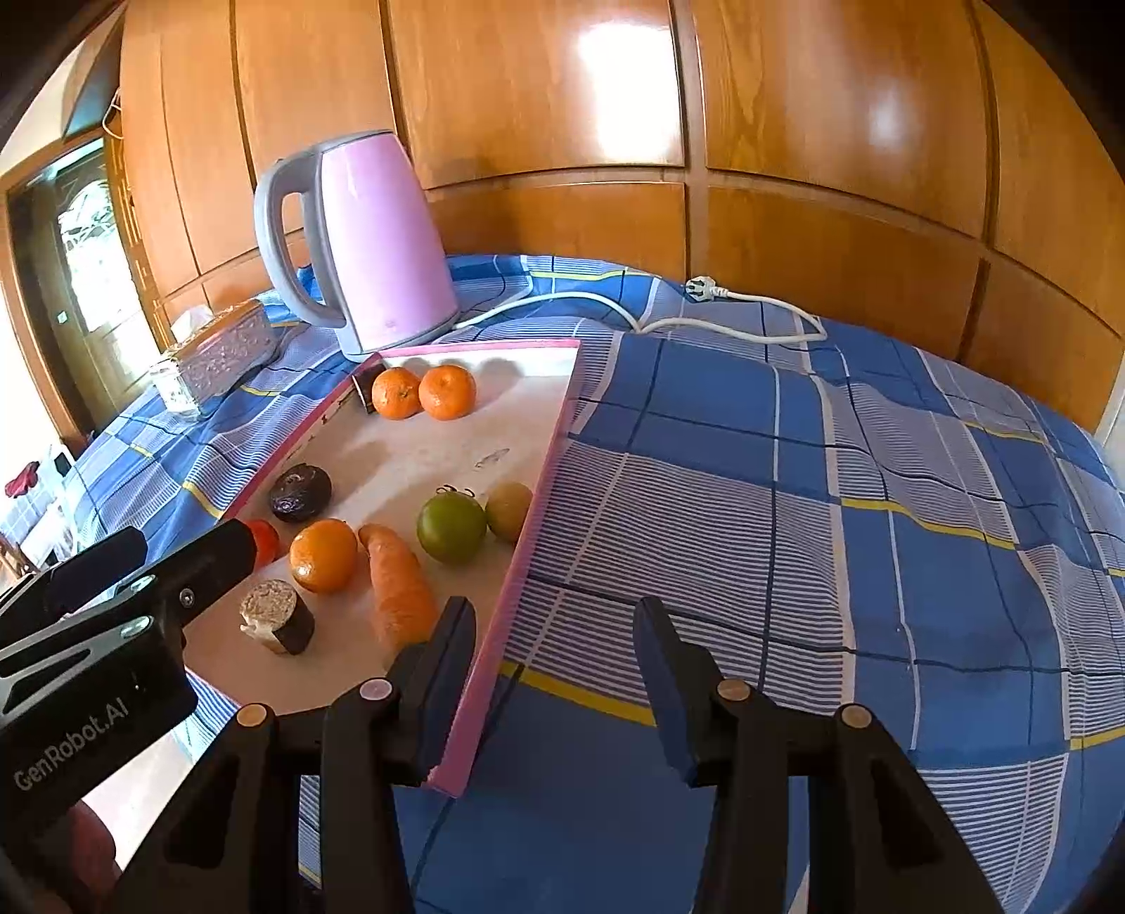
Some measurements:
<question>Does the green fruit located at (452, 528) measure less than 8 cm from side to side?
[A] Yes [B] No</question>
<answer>A</answer>
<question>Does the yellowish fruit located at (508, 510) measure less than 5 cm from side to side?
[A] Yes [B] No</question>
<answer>A</answer>
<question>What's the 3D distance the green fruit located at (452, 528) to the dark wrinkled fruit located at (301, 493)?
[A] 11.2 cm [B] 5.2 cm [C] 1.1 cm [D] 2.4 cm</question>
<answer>A</answer>
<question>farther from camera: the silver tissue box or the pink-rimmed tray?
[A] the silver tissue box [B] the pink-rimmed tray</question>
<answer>A</answer>
